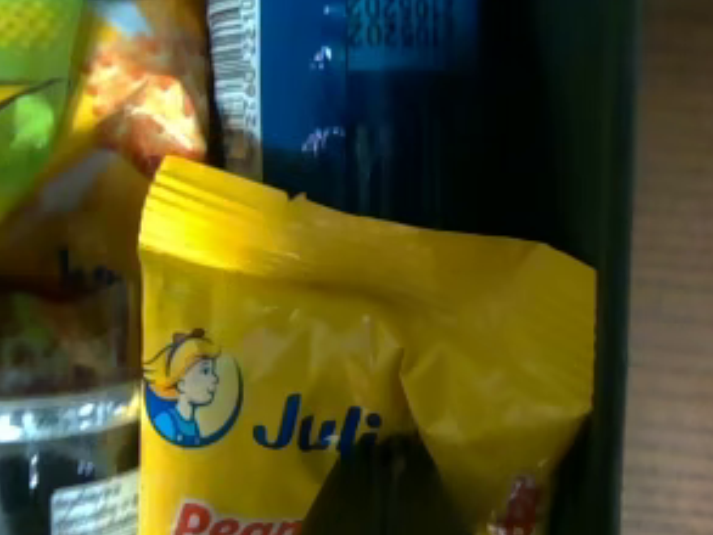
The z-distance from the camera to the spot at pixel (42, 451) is 9.1 cm.
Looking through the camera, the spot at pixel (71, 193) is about 10.7 cm away.
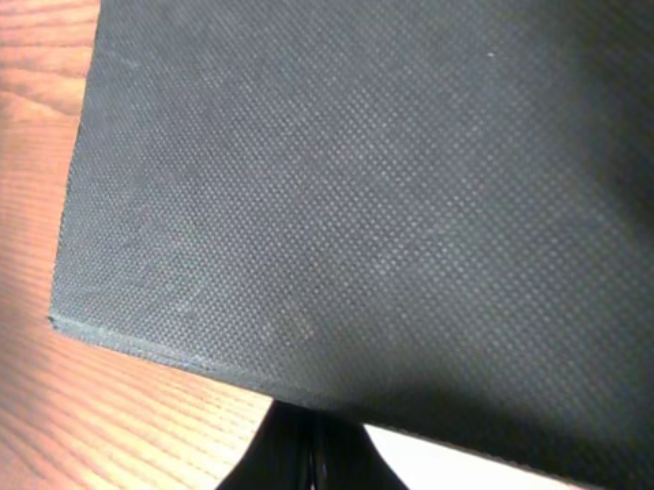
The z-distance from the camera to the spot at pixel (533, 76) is 6.5 cm.
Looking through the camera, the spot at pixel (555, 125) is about 6.3 cm away.
